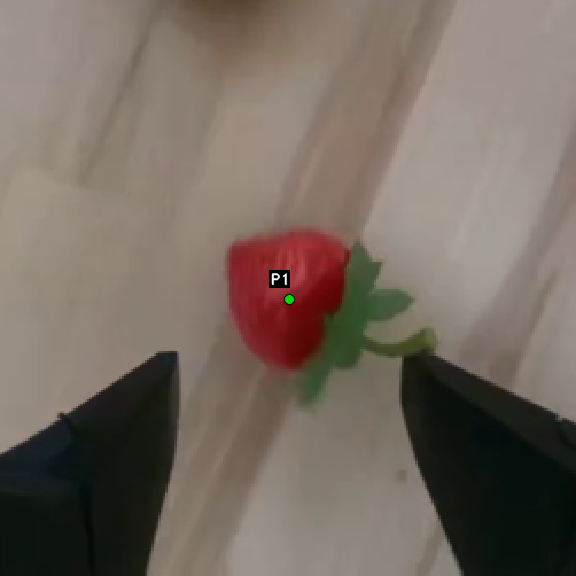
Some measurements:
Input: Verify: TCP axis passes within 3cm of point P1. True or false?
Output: true
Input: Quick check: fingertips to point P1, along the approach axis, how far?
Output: 0.6cm
